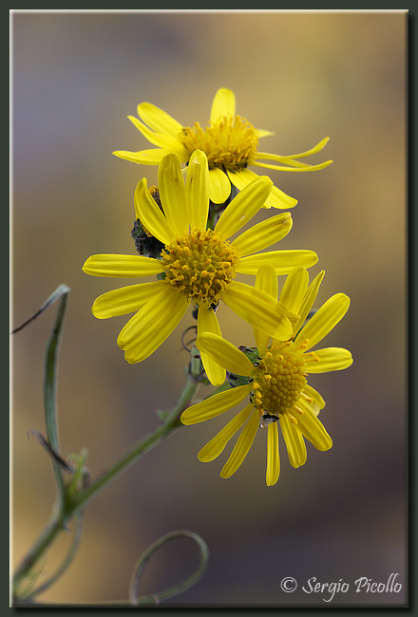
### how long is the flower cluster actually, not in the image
0.043m

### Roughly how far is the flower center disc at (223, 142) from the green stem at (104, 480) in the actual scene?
0.045m

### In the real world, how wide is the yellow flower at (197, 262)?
0.023m

